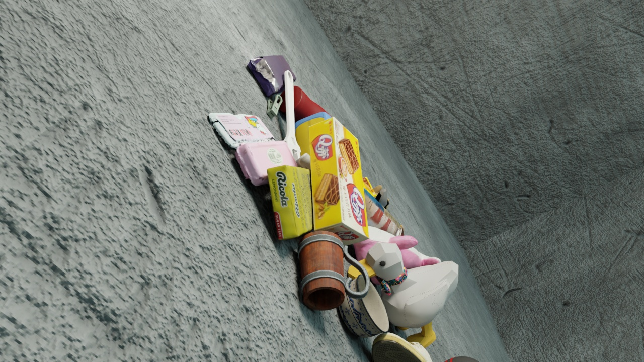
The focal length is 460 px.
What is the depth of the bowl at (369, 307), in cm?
86.7
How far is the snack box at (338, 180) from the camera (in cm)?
90.0
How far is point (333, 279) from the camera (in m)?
0.735
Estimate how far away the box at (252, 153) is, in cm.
85.9
